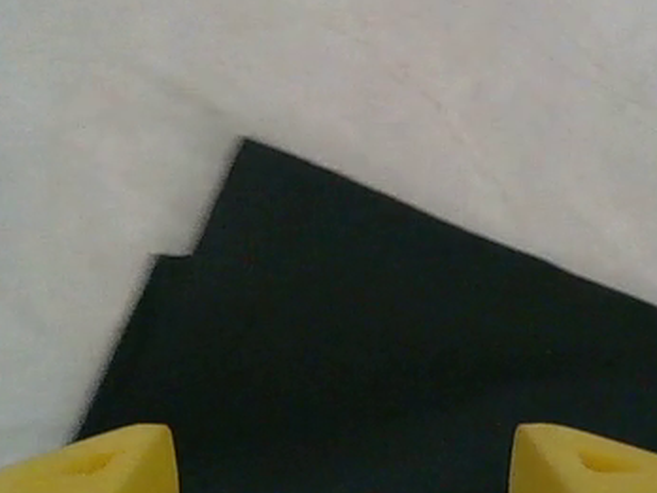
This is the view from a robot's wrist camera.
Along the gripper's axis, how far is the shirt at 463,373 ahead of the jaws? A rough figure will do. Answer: 5 inches ahead.
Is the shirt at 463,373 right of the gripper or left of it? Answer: Right, no doubt.
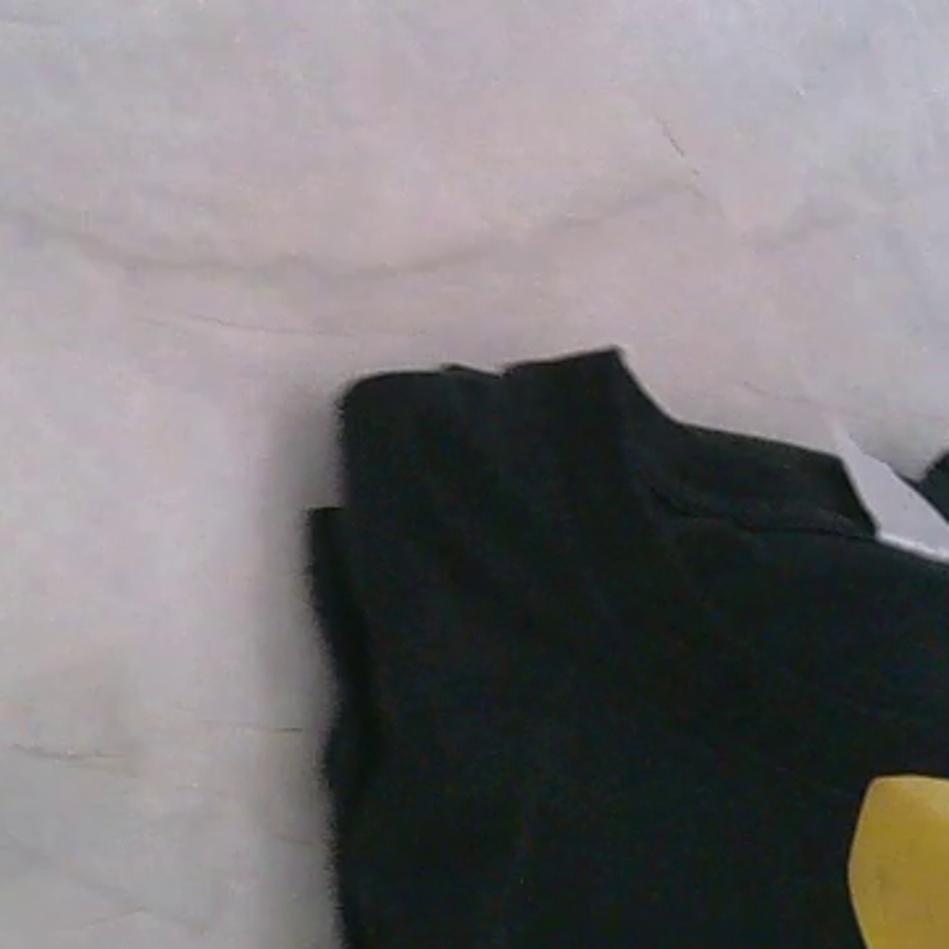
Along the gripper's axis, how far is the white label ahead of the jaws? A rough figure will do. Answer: 7 inches ahead.
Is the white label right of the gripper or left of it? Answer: Right, no doubt.
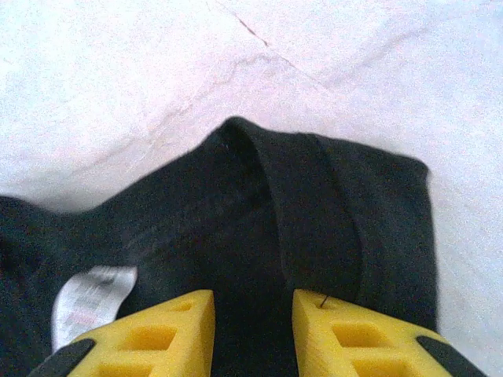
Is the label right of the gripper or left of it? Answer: Left, no doubt.
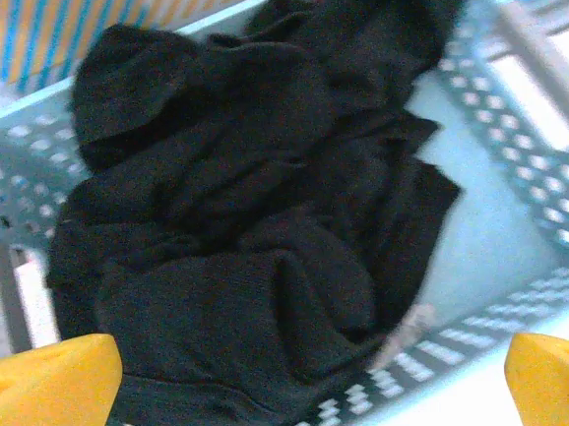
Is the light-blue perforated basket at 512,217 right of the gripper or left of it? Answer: Right, no doubt.
